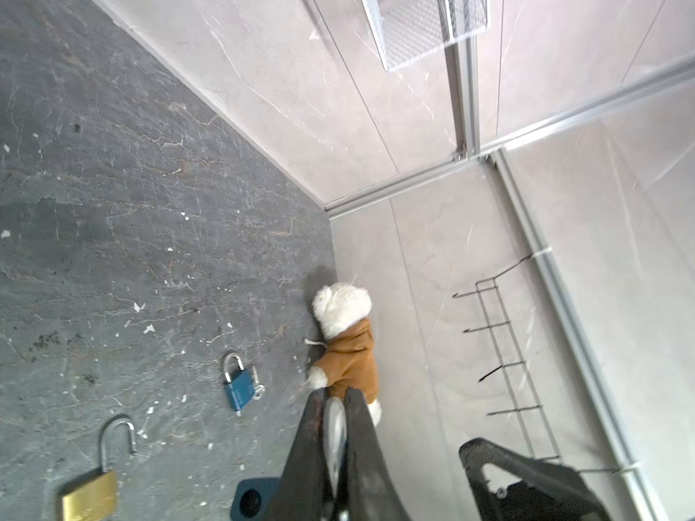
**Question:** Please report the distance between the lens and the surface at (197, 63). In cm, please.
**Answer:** 44.1

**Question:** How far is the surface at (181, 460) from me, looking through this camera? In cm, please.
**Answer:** 29.9

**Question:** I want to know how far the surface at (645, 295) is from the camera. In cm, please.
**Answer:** 57.5

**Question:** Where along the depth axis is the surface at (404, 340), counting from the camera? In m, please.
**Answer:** 0.743

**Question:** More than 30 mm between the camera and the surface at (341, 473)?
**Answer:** yes

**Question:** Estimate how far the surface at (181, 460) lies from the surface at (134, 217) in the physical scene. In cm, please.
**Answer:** 24.3

